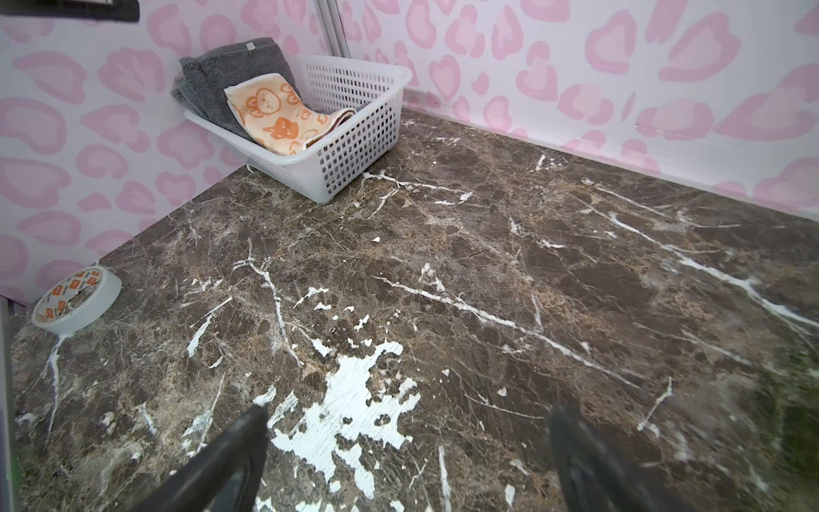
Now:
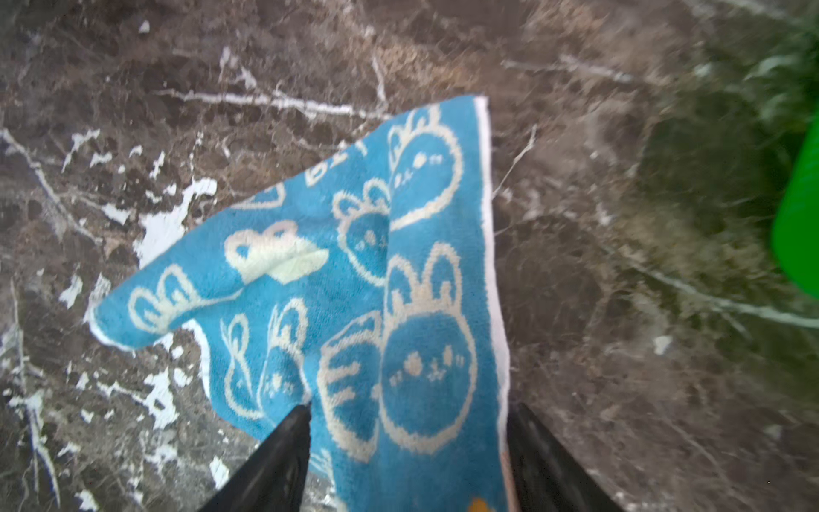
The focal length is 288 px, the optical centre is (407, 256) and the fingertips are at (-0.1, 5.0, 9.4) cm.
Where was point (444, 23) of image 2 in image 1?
[585, 286]
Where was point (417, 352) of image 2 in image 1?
out of view
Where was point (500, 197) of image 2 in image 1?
[648, 430]
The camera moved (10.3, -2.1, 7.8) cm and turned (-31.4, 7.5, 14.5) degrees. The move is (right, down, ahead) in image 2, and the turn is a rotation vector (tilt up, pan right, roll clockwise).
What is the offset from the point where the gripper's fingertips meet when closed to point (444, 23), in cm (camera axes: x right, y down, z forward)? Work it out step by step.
In image 1: (585, 286)
Lens distortion: small
With the camera's turn undone = (585, 286) rotated by (31.4, -7.5, -14.5) degrees = (538, 77)
Disparity in x = 538 − 444 = 94 px
Pixels from centre = 538 − 407 = 131 px
Depth = (focal length × move right − pixels from centre × move ahead) / disparity = (288 × 10.3 − 131 × 7.8) / 94 = (2966.4 − 1021.8) / 94 = 1944.6 / 94 = 20.7 cm
Right of the camera ≈ 2.7 cm
Down from the camera ≈ -15.7 cm
Offset = (right, down, depth) − fingertips = (2.7, -15.7, 20.7) − (-0.1, 5.0, 9.4) = (2.8, -20.7, 11.3) cm
Would the fingertips close on that exact spot? no
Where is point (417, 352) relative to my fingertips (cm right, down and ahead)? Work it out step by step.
In image 1: out of view, so can't triangulate
Estimated depth ≈ 10.1 cm
Right of the camera ≈ 0.4 cm
Down from the camera ≈ 3.2 cm
Offset = (right, down, depth) − fingertips = (0.4, 3.2, 10.1) − (-0.1, 5.0, 9.4) = (0.5, -1.8, 0.7) cm
Would the fingertips close on that exact spot? maybe
